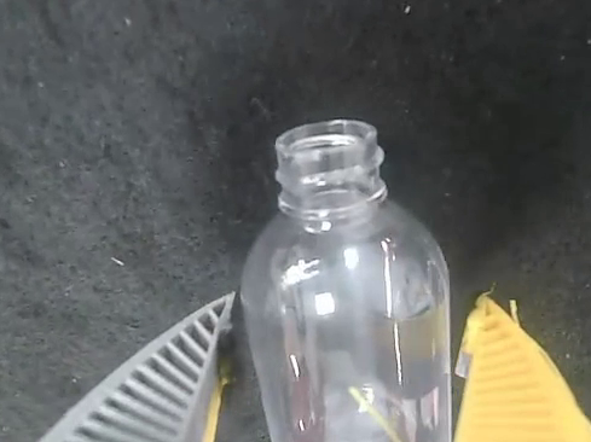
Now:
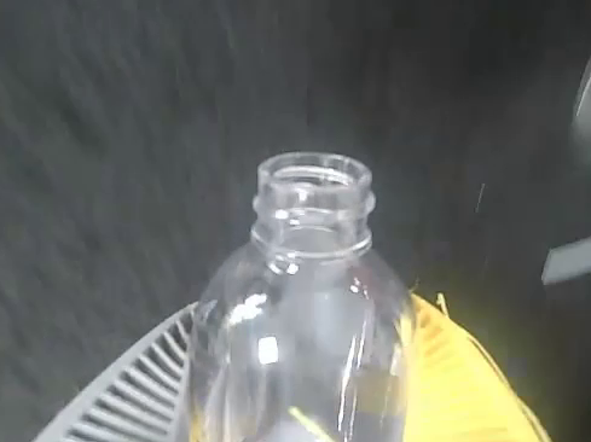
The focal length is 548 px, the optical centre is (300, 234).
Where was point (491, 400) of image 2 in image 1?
on the gripper
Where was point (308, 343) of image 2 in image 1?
moved
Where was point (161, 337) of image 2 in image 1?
on the gripper
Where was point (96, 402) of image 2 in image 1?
on the gripper
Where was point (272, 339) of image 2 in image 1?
moved
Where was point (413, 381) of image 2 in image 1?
moved
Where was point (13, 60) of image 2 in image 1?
out of view
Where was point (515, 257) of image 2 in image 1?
out of view
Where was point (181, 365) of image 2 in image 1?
moved
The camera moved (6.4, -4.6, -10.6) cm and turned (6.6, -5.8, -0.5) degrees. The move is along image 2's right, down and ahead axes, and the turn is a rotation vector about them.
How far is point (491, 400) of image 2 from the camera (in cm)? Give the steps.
Match in image 1: it moves with the camera, so can't triangulate
Estimated depth ≈ 9.5 cm
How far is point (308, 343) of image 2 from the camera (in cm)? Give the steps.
Match in image 1: it moved, so can't triangulate
Estimated depth ≈ 9.9 cm
